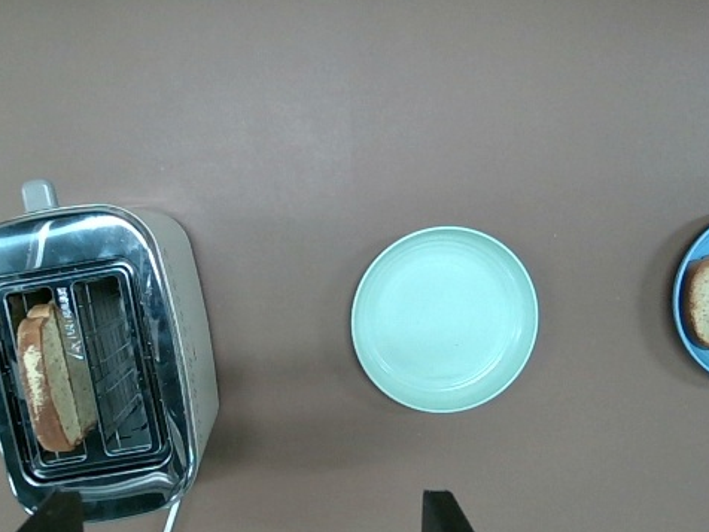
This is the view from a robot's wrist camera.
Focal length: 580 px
If this photo were flipped left to right, which half would the toaster appear in, right or left?
(a) right
(b) left
a

In the camera image, if the gripper moves a little to the right, is it moving toward or away from the toaster?
(a) away from
(b) toward
a

